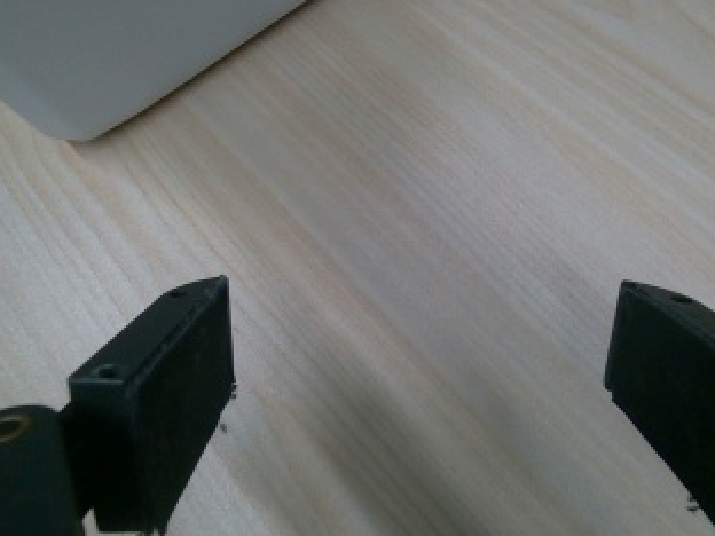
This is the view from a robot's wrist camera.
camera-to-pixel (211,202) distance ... 150mm
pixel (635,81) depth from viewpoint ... 159mm
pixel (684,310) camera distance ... 78mm
